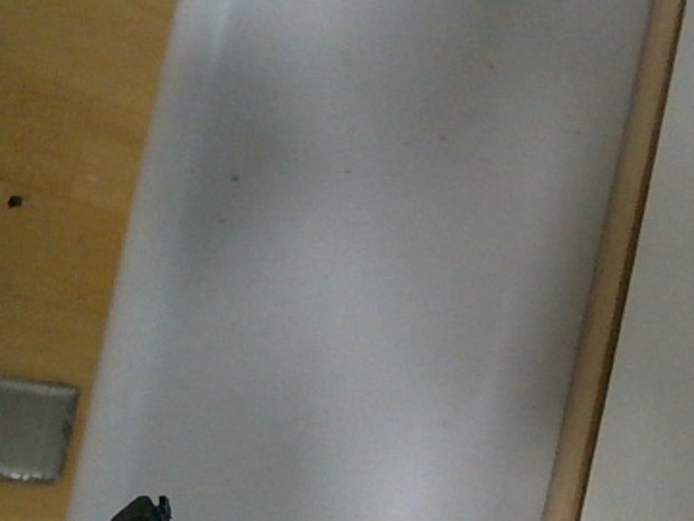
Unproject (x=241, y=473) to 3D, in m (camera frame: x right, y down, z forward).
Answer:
(-0.030, 0.060, 0.212)

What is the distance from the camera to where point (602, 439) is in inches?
10.08

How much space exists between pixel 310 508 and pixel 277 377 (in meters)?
0.041

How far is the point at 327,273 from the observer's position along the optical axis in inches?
8.91

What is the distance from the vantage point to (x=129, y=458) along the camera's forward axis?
19.7cm

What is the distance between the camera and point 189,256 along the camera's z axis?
0.674ft

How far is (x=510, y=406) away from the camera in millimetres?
260

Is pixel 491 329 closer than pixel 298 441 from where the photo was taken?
No

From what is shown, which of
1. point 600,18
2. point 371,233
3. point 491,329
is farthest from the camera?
point 600,18

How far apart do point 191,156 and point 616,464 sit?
167 millimetres

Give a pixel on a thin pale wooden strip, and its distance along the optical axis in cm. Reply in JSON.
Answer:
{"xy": [604, 341], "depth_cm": 26.6}

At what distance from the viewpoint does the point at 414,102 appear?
24.1cm

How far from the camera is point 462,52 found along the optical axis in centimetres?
25.0

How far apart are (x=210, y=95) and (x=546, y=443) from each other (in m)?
0.165

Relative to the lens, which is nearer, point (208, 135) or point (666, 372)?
point (208, 135)

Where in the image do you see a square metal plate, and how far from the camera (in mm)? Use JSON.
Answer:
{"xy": [14, 427], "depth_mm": 856}

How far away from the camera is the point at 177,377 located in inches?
8.01

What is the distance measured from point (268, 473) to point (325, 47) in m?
0.124

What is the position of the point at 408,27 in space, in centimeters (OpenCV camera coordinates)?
(1.9, -7.1, 24.1)
